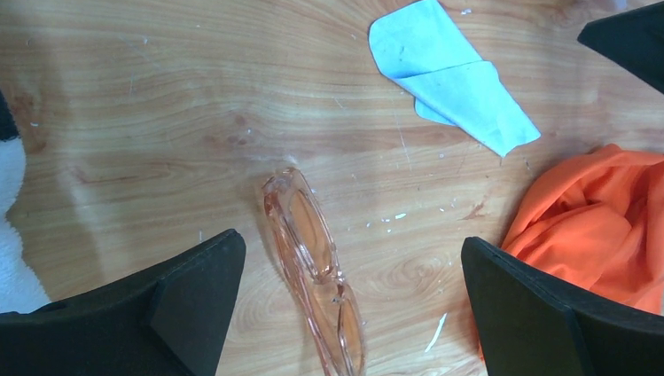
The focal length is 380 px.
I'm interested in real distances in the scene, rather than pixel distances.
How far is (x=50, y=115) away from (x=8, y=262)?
7.7 centimetres

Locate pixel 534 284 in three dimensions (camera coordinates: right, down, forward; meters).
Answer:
(0.050, 0.024, 0.091)

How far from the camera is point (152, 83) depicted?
0.187 metres

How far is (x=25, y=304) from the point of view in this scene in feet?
0.407

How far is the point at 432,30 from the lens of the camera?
0.832ft

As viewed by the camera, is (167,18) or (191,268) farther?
(167,18)

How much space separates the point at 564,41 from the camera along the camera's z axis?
32.0 centimetres

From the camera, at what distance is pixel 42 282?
17.8 centimetres

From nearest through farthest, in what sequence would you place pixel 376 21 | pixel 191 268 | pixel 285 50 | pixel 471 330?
pixel 191 268 → pixel 285 50 → pixel 376 21 → pixel 471 330

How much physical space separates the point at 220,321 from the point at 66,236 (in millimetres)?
103

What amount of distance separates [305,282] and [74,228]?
116 millimetres

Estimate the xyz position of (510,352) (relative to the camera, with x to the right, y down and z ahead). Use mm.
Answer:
(48, 45, 100)

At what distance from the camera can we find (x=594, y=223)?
0.306 m

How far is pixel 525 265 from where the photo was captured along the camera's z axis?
0.105 m

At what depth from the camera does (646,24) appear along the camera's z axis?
0.720 feet

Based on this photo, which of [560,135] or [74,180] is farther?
[560,135]

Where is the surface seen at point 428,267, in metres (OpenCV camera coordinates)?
(0.073, 0.060, 0.285)

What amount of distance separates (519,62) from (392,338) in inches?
9.33

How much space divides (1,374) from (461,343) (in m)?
0.319

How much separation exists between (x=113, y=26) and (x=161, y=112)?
0.042 metres

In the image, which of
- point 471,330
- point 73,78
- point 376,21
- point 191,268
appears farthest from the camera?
point 471,330

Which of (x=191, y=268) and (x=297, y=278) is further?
(x=297, y=278)

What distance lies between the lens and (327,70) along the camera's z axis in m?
0.226
